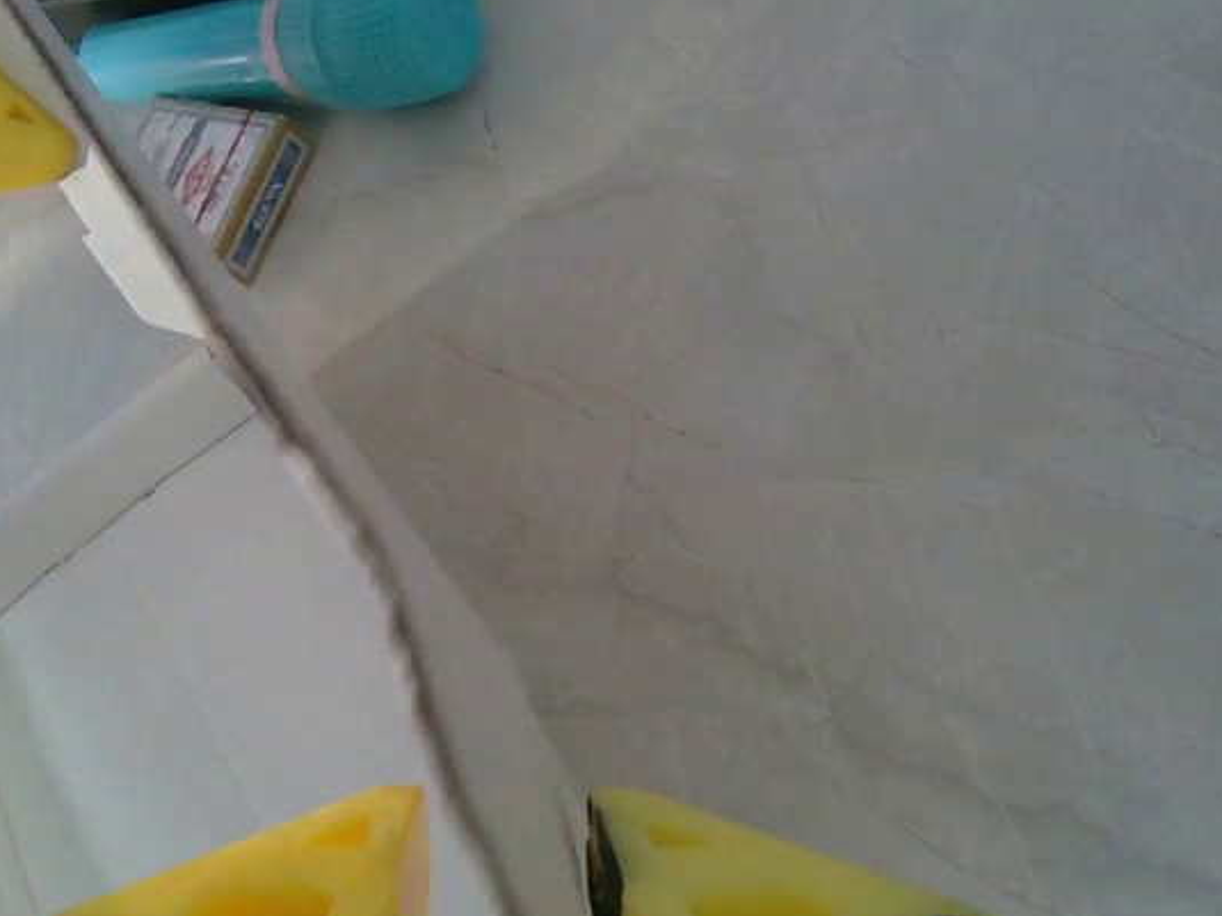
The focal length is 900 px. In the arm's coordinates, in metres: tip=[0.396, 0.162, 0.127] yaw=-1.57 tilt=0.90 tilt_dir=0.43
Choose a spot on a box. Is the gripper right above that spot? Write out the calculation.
Box: pixel (231, 163)
Where the gripper would land: (761, 821)
Error right in the picture ≈ -0.159 m
Error up in the picture ≈ 0.221 m
Picture right, in the arm's axes = (cos(yaw), sin(yaw)) = (cos(-1.57), sin(-1.57)) = (0.001, -1.000)
Picture up, in the arm's axes = (-sin(yaw), cos(yaw)) = (1.000, 0.001)
Move = error right × picture right + error up × picture up = -0.159 × (0.001, -1.000) + 0.221 × (1.000, 0.001) = (0.221, 0.159) m
New position = tip + move = (0.396, 0.162) + (0.221, 0.159) = (0.617, 0.321) m
Length of the move = √(0.221² + 0.159²) = 0.272 m
Lined up (within 0.02 m)? 0.272 ≥ 0.02, so no
